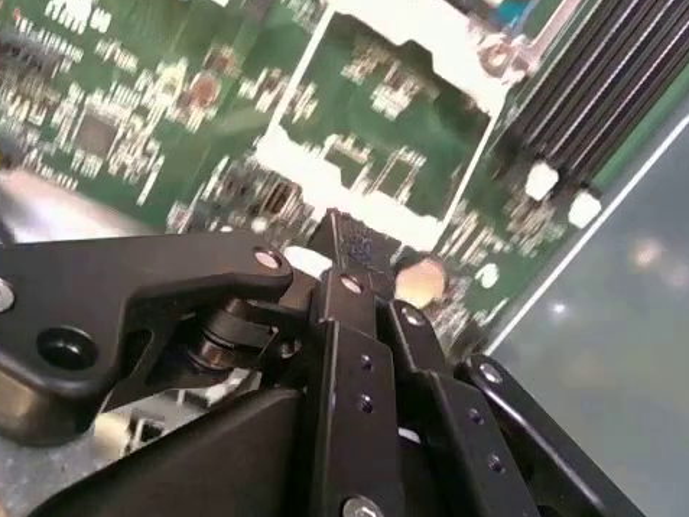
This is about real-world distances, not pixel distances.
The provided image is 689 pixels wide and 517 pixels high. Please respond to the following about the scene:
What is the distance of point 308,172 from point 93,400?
107 millimetres

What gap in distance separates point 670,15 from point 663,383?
0.394 feet

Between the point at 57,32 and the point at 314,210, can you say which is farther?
the point at 314,210

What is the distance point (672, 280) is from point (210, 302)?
0.141 m

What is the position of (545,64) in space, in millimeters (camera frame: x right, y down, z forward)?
(65, -63, 188)

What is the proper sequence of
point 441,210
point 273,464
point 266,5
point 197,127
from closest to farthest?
1. point 273,464
2. point 266,5
3. point 197,127
4. point 441,210

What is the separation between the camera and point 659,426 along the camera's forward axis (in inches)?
8.41

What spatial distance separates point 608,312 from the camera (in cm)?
18.8

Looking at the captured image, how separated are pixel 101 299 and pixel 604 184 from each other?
0.185 meters

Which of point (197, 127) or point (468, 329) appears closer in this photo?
point (197, 127)

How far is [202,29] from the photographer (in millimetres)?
171

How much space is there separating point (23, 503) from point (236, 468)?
2.3cm

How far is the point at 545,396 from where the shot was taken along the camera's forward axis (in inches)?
7.63

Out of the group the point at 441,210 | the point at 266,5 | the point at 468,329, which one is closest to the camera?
the point at 266,5

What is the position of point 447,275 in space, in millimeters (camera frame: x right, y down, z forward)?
(39, 6, 219)

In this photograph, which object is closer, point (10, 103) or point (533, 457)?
point (533, 457)

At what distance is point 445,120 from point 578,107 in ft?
0.147

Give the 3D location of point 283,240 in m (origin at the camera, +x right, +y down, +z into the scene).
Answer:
(-0.022, -0.006, 0.204)

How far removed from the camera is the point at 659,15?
0.185m

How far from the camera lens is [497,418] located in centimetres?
11.0

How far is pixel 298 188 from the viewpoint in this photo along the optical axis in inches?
7.74

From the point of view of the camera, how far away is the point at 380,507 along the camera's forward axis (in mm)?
66

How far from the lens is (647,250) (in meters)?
0.187
